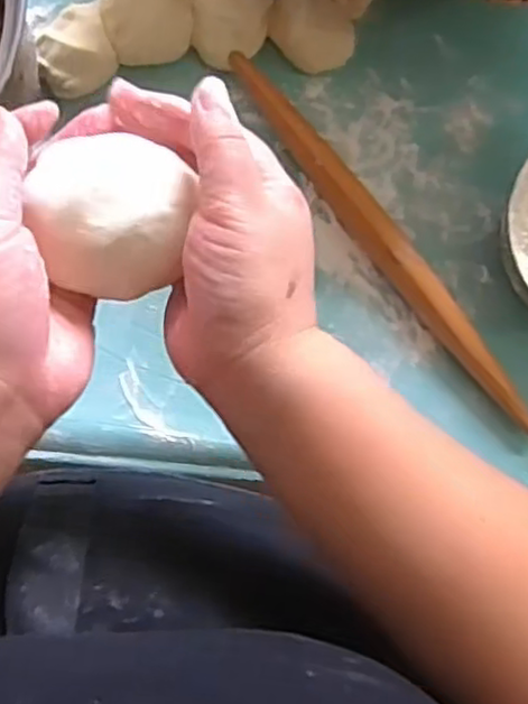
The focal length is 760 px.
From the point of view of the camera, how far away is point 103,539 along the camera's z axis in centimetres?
33.4

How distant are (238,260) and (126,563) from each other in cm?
14.2

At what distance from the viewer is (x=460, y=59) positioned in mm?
577

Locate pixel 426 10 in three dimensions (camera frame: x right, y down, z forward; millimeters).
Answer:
(113, -244, 570)

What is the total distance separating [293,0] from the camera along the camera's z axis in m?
0.533

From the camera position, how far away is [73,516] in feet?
1.154

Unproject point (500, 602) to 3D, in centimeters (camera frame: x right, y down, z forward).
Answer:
(8.5, 9.3, 28.4)

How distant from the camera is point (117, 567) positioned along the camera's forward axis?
31.8 centimetres

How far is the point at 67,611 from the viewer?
29.3cm

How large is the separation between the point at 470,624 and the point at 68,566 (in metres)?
0.163

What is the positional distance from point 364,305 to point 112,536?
0.915 feet

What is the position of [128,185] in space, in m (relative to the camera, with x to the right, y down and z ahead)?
(-0.054, -0.064, 0.292)

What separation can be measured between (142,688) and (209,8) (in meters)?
0.445

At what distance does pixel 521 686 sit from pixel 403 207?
1.159ft

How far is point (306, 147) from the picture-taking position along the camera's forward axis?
1.730ft

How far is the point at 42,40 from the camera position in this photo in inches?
19.68

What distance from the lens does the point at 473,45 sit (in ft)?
1.896
